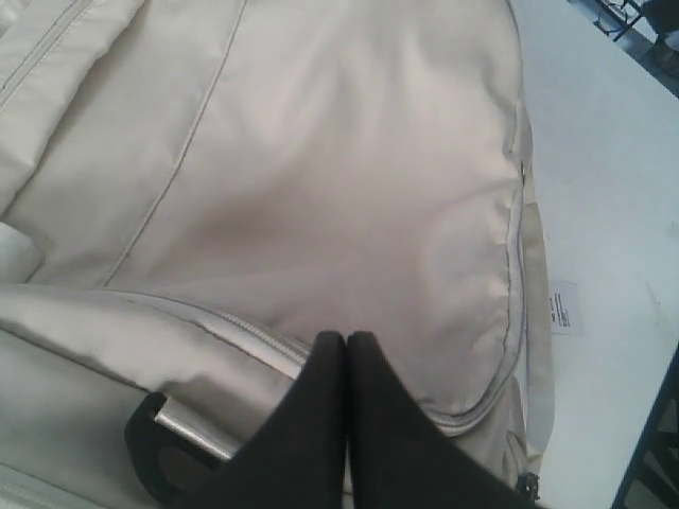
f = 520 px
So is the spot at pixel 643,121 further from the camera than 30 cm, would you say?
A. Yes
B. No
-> A
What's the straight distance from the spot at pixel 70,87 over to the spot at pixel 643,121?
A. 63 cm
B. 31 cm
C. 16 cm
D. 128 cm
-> A
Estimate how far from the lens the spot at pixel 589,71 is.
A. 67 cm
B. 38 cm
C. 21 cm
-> A
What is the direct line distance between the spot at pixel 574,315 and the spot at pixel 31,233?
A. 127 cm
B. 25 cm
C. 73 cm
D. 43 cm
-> D
